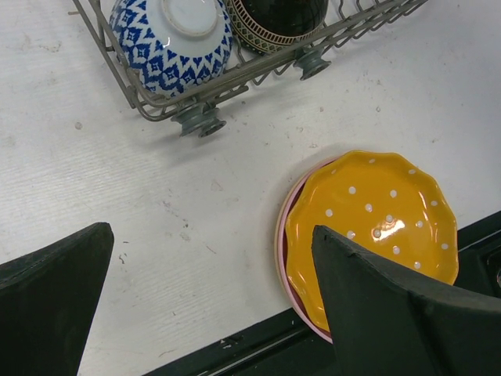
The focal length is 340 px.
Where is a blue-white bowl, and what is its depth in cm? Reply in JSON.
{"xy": [172, 33], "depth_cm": 27.7}
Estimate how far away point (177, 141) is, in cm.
33.8
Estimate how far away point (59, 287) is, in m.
0.102
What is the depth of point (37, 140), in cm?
30.4
